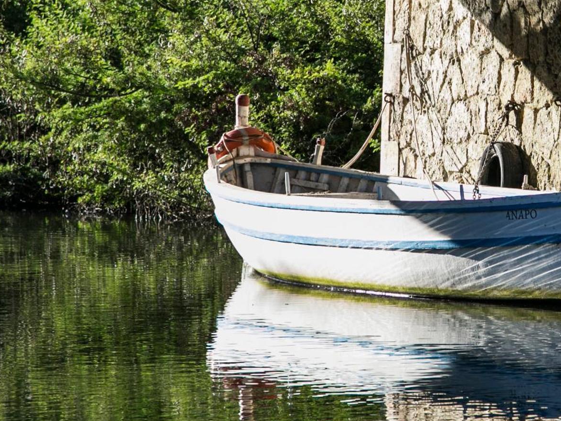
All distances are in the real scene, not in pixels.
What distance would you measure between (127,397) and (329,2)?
71.6 ft

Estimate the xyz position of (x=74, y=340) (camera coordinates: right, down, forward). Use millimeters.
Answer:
(-1430, 906, 18441)

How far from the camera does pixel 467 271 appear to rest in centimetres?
2160

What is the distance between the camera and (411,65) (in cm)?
2622

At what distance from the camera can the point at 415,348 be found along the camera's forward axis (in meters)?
17.5

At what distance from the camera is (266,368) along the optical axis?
16.2m

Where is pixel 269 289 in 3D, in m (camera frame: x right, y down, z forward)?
(-0.10, 0.73, 24.45)

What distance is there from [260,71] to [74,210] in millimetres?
7421

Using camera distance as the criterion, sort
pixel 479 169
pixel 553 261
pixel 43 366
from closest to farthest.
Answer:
pixel 43 366 → pixel 553 261 → pixel 479 169

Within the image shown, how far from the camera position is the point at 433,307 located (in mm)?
21666

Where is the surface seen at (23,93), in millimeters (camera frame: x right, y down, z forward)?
(-3906, -1771, 40363)

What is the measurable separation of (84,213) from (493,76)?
18454mm

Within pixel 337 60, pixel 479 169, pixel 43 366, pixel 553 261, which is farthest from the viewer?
pixel 337 60

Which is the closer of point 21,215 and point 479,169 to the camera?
point 479,169

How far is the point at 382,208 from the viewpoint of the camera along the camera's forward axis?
2164 centimetres

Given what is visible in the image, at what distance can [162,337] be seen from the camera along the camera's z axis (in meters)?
18.7

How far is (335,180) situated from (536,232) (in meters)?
7.63

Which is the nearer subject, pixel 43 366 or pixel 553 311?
pixel 43 366

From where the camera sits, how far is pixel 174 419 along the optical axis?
43.9ft

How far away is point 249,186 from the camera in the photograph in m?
28.3

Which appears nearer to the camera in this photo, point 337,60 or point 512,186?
point 512,186

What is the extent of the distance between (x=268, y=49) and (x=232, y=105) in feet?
4.09

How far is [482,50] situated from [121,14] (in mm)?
16647
